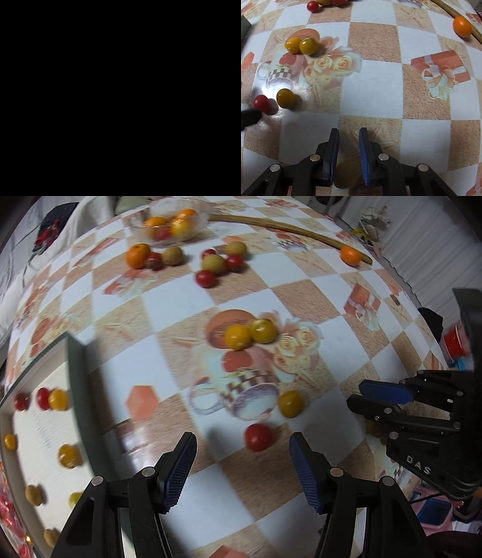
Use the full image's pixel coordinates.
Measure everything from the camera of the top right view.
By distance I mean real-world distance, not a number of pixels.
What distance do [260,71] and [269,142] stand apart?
0.10m

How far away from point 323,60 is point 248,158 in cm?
16.7

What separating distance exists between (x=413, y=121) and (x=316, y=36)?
160 millimetres

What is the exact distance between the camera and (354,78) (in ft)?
0.47

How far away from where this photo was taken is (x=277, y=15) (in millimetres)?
173

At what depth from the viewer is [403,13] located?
172 millimetres

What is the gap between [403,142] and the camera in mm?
126

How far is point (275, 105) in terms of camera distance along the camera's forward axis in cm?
13.3

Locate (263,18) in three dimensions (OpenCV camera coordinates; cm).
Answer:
(-19.0, -16.3, 17.4)

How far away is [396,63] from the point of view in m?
0.15

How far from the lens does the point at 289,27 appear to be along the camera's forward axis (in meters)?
0.16

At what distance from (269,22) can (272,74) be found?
0.12 metres

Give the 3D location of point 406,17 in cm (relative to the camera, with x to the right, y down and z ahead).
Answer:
(7.3, -12.3, 16.9)

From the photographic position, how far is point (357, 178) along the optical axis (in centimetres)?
11.6

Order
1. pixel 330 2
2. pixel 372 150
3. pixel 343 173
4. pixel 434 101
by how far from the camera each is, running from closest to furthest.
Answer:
pixel 372 150 < pixel 343 173 < pixel 434 101 < pixel 330 2

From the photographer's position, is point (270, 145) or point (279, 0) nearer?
point (270, 145)

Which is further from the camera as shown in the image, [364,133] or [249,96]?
[249,96]
